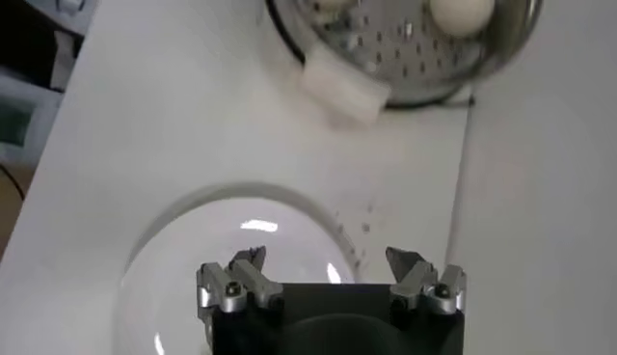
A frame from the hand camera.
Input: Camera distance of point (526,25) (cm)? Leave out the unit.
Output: 32.6
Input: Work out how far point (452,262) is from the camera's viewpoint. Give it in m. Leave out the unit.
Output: 0.515
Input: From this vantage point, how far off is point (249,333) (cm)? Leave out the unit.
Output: 13.2
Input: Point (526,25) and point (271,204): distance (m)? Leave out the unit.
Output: 0.353
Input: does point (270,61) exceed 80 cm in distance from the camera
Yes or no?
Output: no
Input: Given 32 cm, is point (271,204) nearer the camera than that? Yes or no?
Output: no
